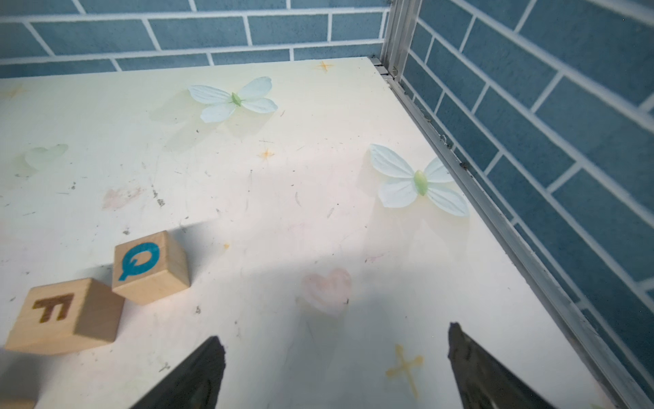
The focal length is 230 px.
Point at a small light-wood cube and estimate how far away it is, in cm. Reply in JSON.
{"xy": [151, 270], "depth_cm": 13.8}
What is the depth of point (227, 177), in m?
0.222
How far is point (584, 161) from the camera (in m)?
0.198
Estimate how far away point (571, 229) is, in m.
0.215
